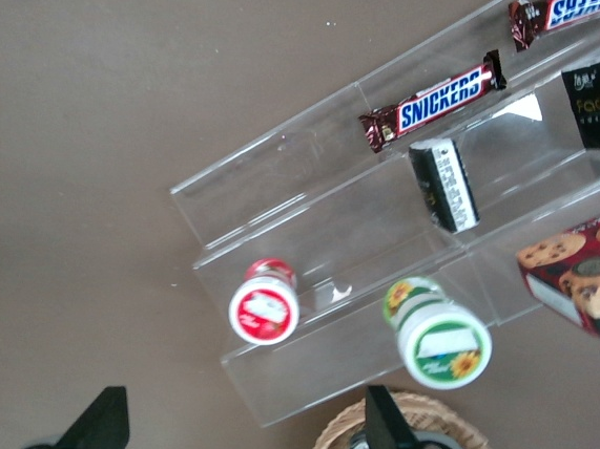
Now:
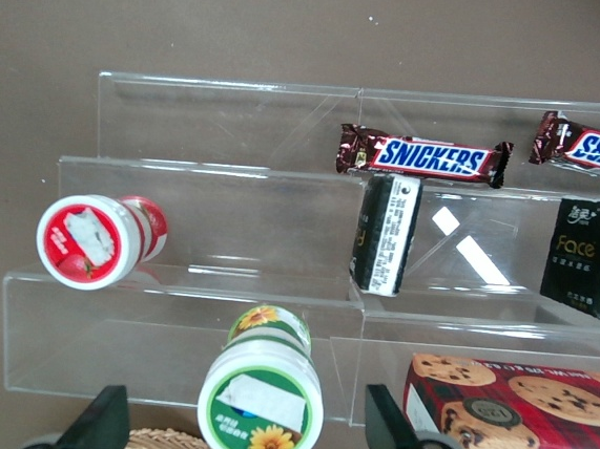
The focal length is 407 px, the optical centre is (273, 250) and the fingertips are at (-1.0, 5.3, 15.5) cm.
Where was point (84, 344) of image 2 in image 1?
[294, 373]
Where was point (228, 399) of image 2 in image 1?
[424, 354]
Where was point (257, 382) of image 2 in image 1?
[435, 335]
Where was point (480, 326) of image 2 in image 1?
[557, 206]
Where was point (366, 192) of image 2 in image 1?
[412, 163]
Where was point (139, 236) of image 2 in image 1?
[290, 288]
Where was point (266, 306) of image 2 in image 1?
[397, 283]
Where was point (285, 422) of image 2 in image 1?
[466, 347]
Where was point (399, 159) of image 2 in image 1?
[417, 117]
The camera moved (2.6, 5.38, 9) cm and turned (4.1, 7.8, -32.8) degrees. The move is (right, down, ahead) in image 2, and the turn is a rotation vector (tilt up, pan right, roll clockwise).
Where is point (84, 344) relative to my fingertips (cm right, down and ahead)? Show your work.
Same point in image 1: (294, 373)
Lens distortion: small
Without the rotation = (294, 373) rotated by (-4.1, -7.8, 32.8) degrees = (160, 382)
Parallax in x = 160 − 84 = 76 px
Pixels from centre = 160 − 273 = -113 px
Depth = (focal length × move right − pixels from centre × move ahead) ÷ parallax = (407 × 2.6 − (-113) × 9) ÷ 76 = (1058.2 − (-1017)) ÷ 76 = 2075.2 ÷ 76 = 27.3 cm
Right of the camera ≈ -12.9 cm
Down from the camera ≈ 6.4 cm
From the fingertips = (right, down, depth) − fingertips = (-12.9, 6.4, 27.3) − (-1.0, 5.3, 15.5) = (-11.9, 1.1, 11.8) cm
Between the fingers? no
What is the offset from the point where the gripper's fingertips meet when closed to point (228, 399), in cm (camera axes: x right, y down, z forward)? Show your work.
Same point in image 1: (424, 354)
Lens distortion: small
Without the rotation = (424, 354) rotated by (-4.1, -7.8, 32.8) degrees = (283, 431)
Parallax in x = 283 − 228 = 55 px
Pixels from centre = 283 − 273 = 10 px
Depth = (focal length × move right − pixels from centre × move ahead) ÷ parallax = (407 × 2.6 − 10 × 9) ÷ 55 = (1058.2 − 90) ÷ 55 = 968.2 ÷ 55 = 17.6 cm
Right of the camera = (x − centre x) × depth ÷ focal length = (228 − 273) × 17.6 ÷ 407 = -1.9 cm
Down from the camera = (y − centre y) × depth ÷ focal length = (399 − 250) × 17.6 ÷ 407 = 6.4 cm
From the fingertips = (right, down, depth) − fingertips = (-1.9, 6.4, 17.6) − (-1.0, 5.3, 15.5) = (-0.9, 1.1, 2.1) cm
Between the fingers? no
